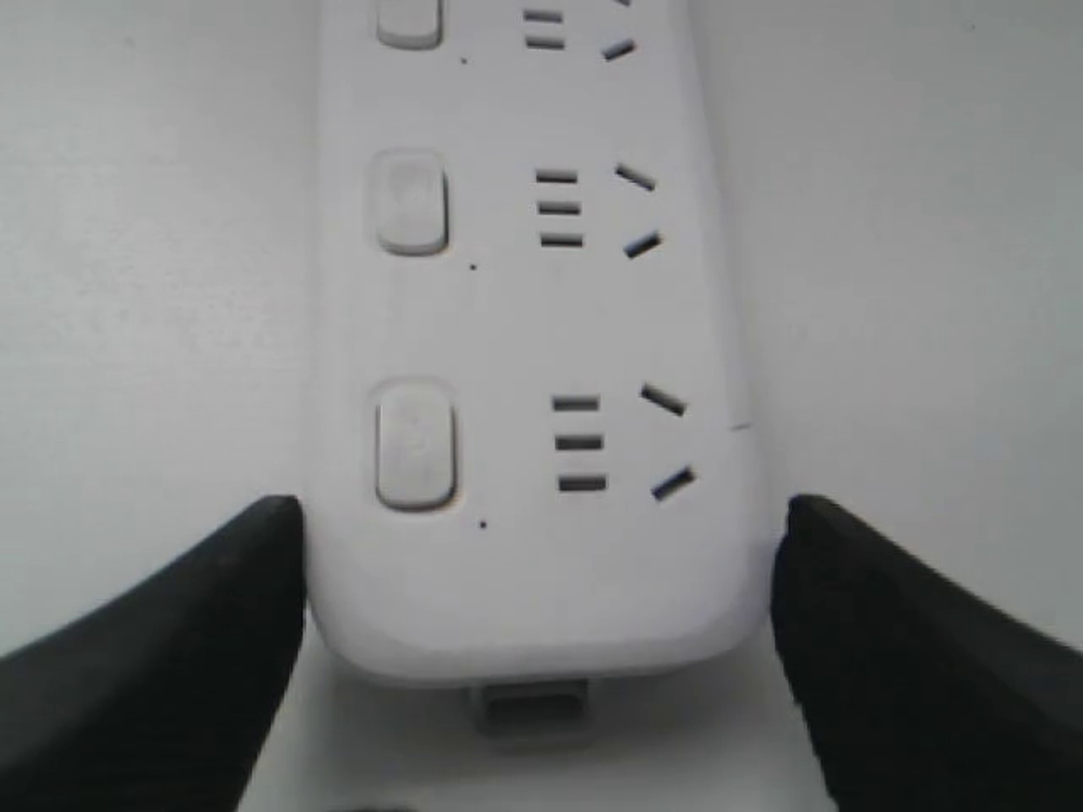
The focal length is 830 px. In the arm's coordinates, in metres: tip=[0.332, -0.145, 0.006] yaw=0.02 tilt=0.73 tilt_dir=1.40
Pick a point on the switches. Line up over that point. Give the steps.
Switches: pixel (417, 445)
Where the gripper would land: (550, 590)
Gap right in the picture ~ -0.021 m
Gap up in the picture ~ 0.020 m
Picture right, in the arm's axes = (cos(yaw), sin(yaw)) = (cos(0.02), sin(0.02)) = (1.000, 0.020)
Picture up, in the arm's axes = (-sin(yaw), cos(yaw)) = (-0.020, 1.000)
Move = gap right * picture right + gap up * picture up = -0.021 * (1.000, 0.020) + 0.020 * (-0.020, 1.000) = (-0.021, 0.020) m
Target = tip + move = (0.332, -0.145) + (-0.021, 0.020) = (0.311, -0.125) m
Length of the move = sqrt((-0.021)**2 + 0.020**2) = 0.029 m
Lined up before moving (within 0.02 m)? 0.029 >= 0.02, so no
